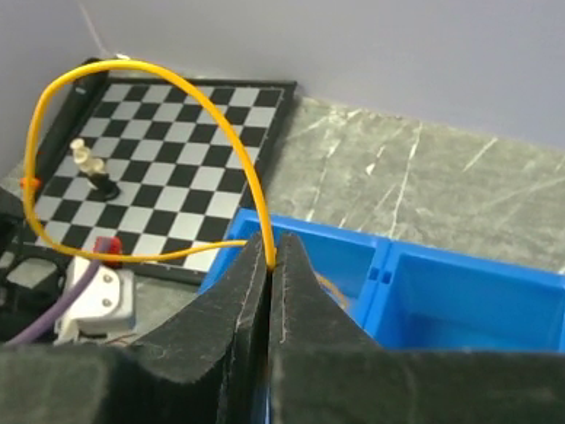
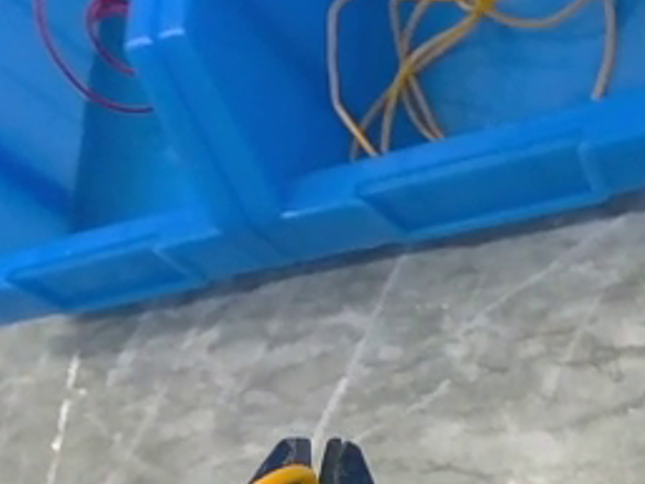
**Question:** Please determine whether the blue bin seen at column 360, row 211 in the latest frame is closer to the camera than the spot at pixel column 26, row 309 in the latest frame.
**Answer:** yes

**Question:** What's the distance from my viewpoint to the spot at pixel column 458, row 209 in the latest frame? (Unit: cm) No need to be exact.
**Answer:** The camera is separated from the spot at pixel column 458, row 209 in the latest frame by 32 cm.

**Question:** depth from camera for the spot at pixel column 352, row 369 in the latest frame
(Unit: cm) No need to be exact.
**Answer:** The distance from the camera to the spot at pixel column 352, row 369 in the latest frame is 36 cm.

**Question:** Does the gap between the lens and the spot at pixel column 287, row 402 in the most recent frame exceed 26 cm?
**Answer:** yes

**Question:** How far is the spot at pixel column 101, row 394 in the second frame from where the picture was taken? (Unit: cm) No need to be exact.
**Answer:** The scene depth at the spot at pixel column 101, row 394 in the second frame is 41 cm.

